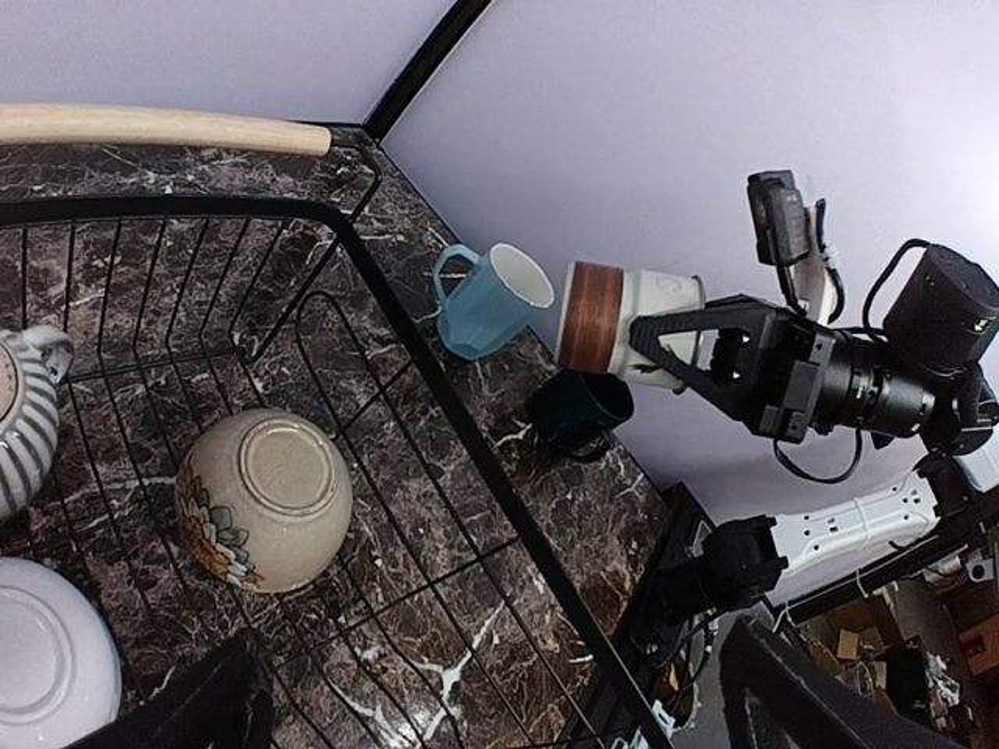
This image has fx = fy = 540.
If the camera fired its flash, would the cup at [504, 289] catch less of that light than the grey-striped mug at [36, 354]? Yes
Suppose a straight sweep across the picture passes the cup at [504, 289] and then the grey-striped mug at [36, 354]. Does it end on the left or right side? Left
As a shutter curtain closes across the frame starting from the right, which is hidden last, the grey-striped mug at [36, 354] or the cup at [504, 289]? The grey-striped mug
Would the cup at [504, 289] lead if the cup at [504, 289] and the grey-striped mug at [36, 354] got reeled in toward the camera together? No
